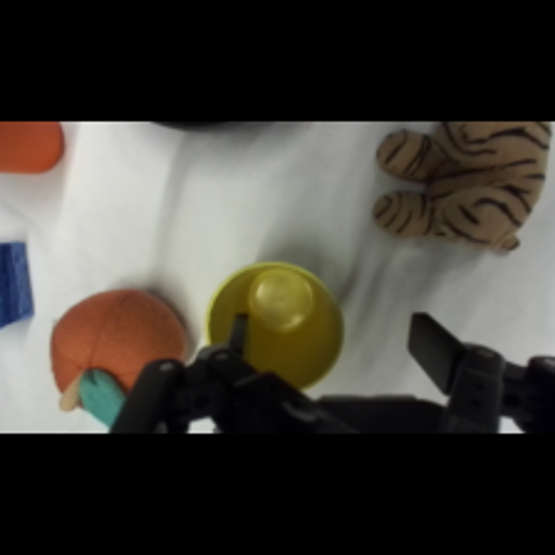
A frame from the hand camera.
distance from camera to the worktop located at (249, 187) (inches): 9.3
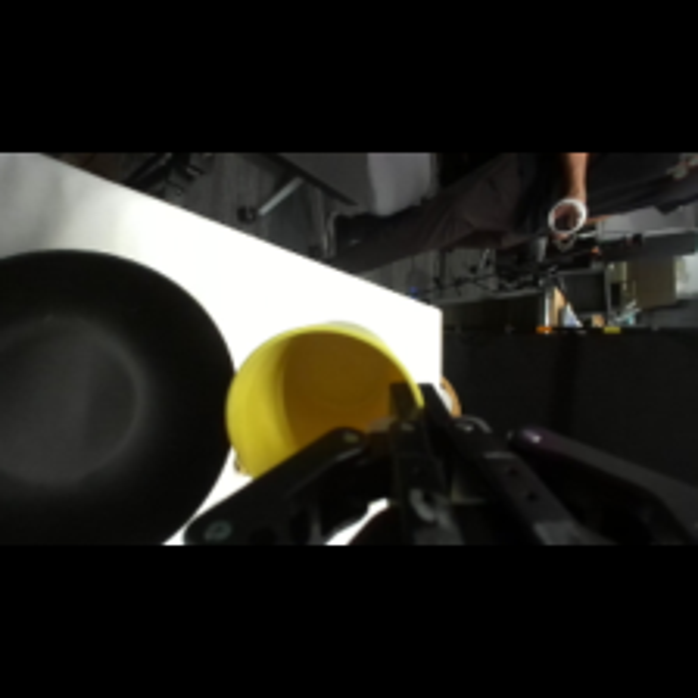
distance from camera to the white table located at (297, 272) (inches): 15.8
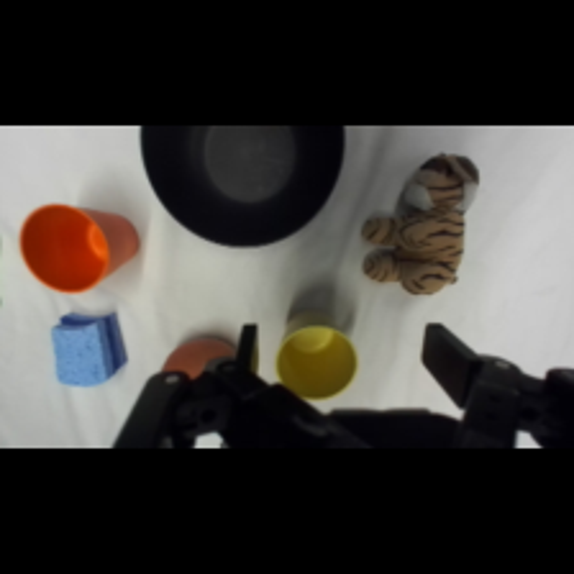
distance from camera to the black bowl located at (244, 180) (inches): 12.9
